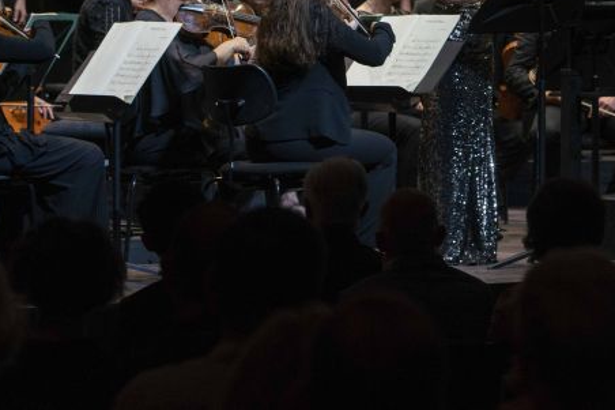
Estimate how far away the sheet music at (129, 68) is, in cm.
1369.9
